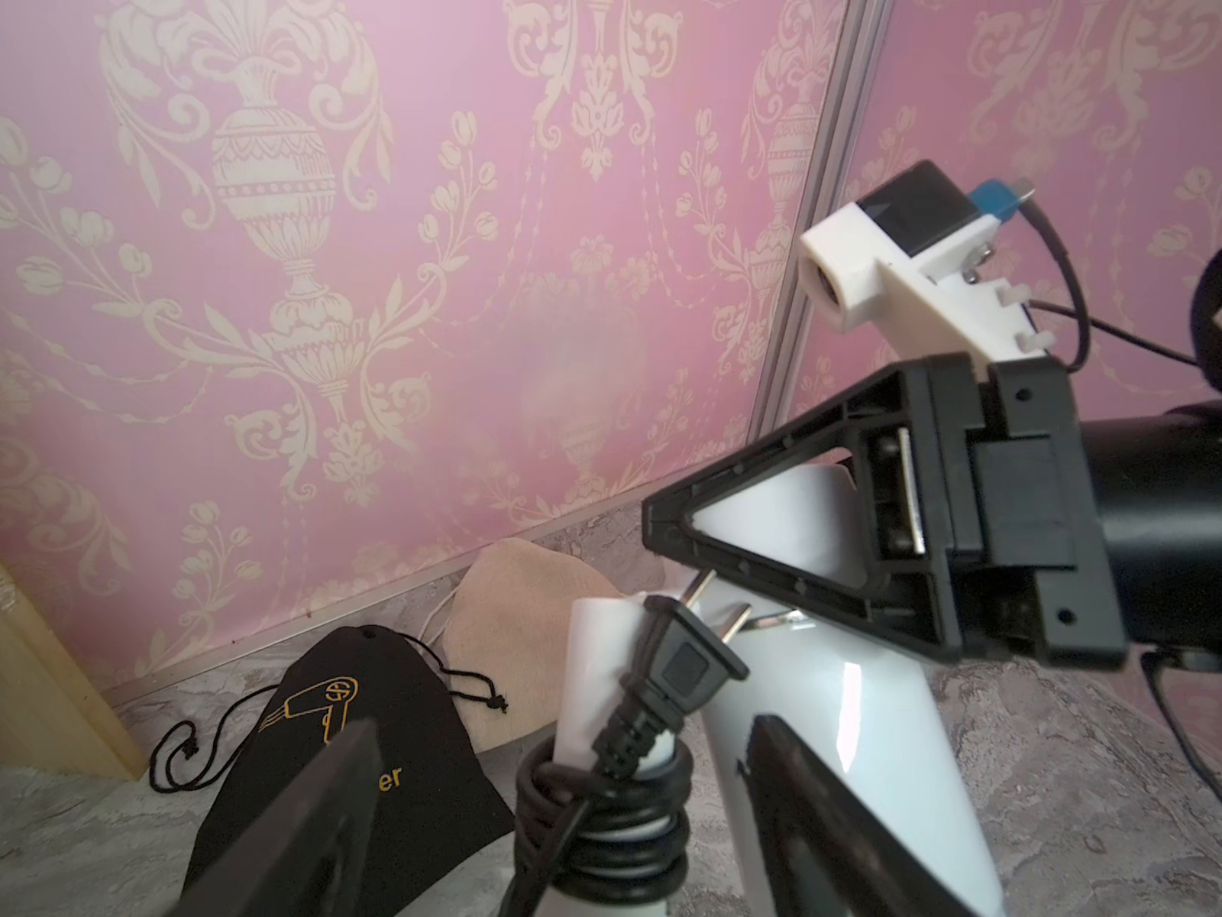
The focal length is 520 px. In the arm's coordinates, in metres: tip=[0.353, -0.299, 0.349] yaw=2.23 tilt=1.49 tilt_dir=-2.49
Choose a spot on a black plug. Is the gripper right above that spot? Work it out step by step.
Black plug: pixel (685, 663)
Going straight down, the gripper lands at: (558, 855)
Offset right in the picture ≈ 0.031 m
Offset up in the picture ≈ 0.028 m
Picture right, in the arm's axes = (cos(yaw), sin(yaw)) = (cos(2.23), sin(2.23)) = (-0.612, 0.790)
Picture up, in the arm's axes = (-sin(yaw), cos(yaw)) = (-0.790, -0.612)
Move = offset right × picture right + offset up × picture up = 0.031 × (-0.612, 0.790) + 0.028 × (-0.790, -0.612) = (-0.041, 0.007) m
Goal = tip + move = (0.353, -0.299) + (-0.041, 0.007) = (0.312, -0.292) m
Distance to move = √((-0.041)² + 0.007²) = 0.042 m
Lined up (within 0.02 m)? 0.042 ≥ 0.02, so no
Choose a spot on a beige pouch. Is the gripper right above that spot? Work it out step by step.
Beige pouch: pixel (522, 584)
Going straight down, the gripper lands at: (558, 855)
Offset right in the picture ≈ -0.030 m
Offset up in the picture ≈ 0.308 m
Picture right, in the arm's axes = (cos(yaw), sin(yaw)) = (cos(2.23), sin(2.23)) = (-0.612, 0.790)
Picture up, in the arm's axes = (-sin(yaw), cos(yaw)) = (-0.790, -0.612)
Move = offset right × picture right + offset up × picture up = -0.030 × (-0.612, 0.790) + 0.308 × (-0.790, -0.612) = (-0.225, -0.212) m
Goal = tip + move = (0.353, -0.299) + (-0.225, -0.212) = (0.128, -0.511) m
Distance to move = √((-0.225)² + (-0.212)²) = 0.309 m
Lined up (within 0.02 m)? 0.309 ≥ 0.02, so no
